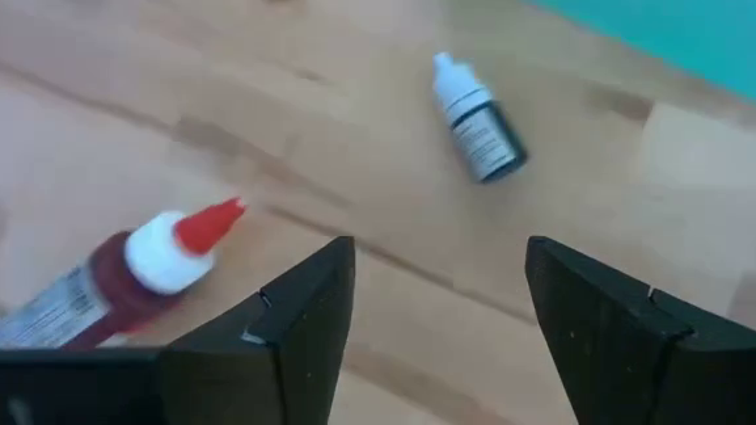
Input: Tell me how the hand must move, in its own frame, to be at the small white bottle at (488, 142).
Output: Right: 15 mm; up: 21 mm; forward: 41 mm
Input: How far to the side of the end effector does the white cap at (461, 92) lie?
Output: Right: 7 mm
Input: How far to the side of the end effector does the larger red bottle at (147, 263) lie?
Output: Left: 103 mm
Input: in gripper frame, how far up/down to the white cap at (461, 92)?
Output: Up: 35 mm
